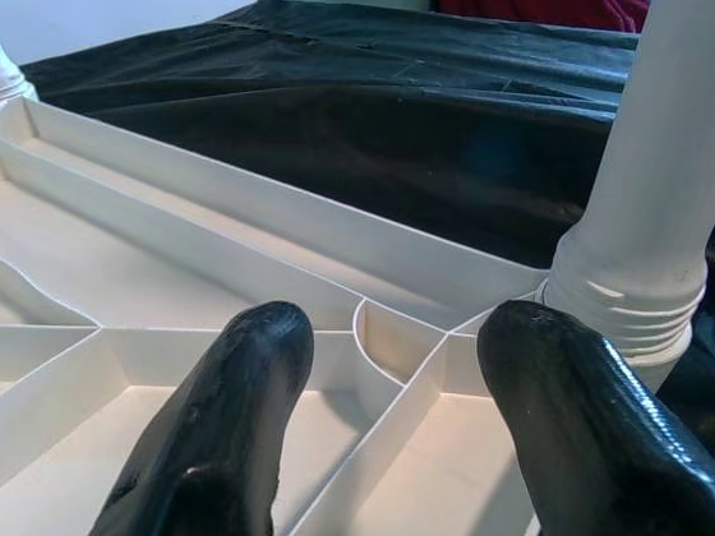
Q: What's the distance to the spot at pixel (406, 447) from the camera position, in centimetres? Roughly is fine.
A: 18
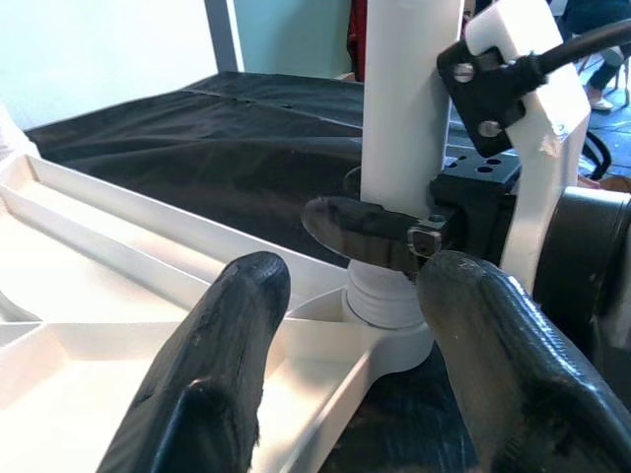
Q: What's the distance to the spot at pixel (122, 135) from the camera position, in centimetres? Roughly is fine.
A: 54
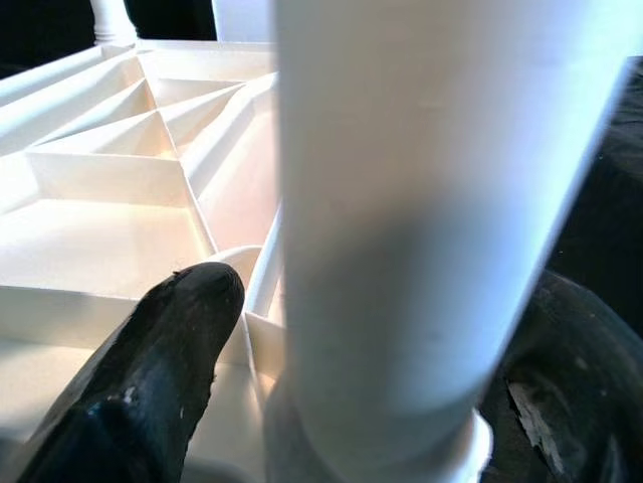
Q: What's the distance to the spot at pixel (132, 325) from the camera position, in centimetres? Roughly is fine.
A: 7
